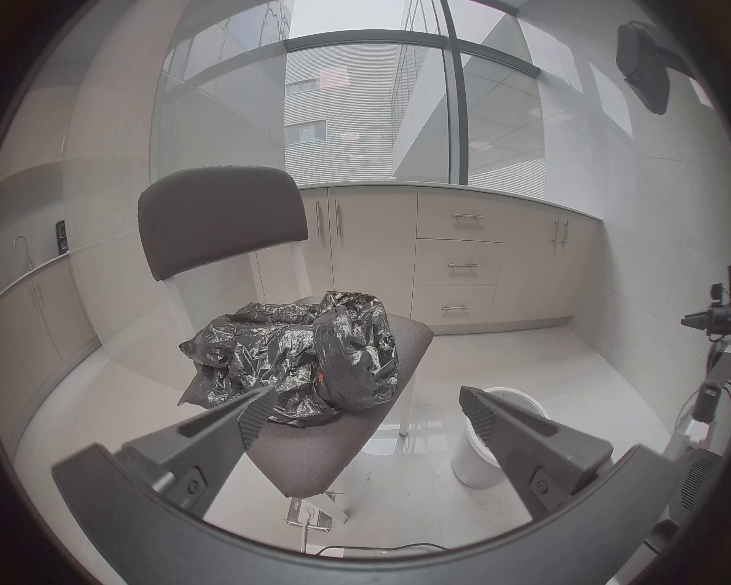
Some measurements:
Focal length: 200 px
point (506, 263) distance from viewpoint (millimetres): 853
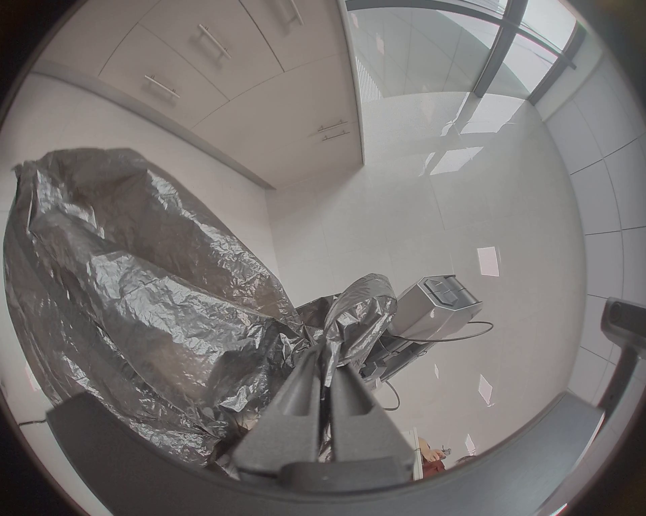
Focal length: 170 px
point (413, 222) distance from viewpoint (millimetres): 1031
